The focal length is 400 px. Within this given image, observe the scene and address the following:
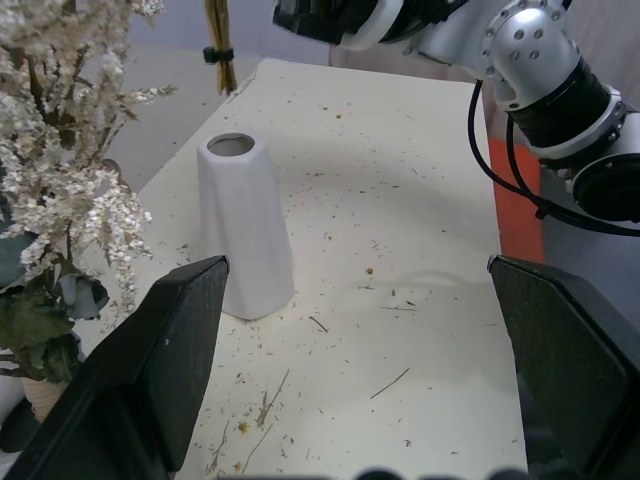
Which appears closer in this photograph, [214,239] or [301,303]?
[214,239]

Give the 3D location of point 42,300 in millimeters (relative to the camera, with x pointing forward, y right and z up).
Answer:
(100, -72, -15)

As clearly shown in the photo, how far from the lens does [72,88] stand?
10.1 cm

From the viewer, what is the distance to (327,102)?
60.0cm

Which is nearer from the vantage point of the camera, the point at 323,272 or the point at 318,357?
the point at 318,357

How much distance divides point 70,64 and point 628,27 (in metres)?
1.26

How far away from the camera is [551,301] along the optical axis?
76mm

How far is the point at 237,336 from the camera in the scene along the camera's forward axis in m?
0.31

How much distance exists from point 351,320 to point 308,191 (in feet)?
0.57

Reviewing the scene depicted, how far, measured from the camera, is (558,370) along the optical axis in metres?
0.07

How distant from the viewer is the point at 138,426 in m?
0.06

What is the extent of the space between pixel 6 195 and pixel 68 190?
0.01m

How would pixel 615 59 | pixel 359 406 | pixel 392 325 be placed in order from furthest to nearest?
pixel 615 59 > pixel 392 325 > pixel 359 406

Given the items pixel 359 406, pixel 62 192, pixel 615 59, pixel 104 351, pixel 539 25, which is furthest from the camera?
pixel 615 59

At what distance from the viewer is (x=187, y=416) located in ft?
0.24

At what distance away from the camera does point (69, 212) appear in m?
0.10

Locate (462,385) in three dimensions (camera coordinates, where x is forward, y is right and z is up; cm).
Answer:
(28.4, 10.4, -10.5)

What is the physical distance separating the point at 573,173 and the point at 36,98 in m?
0.32

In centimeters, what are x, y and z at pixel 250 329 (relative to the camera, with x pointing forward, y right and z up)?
(31.5, -5.5, -7.0)

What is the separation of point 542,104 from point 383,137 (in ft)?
0.93

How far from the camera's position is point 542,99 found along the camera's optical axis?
25.7 cm

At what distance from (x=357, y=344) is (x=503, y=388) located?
0.361 ft
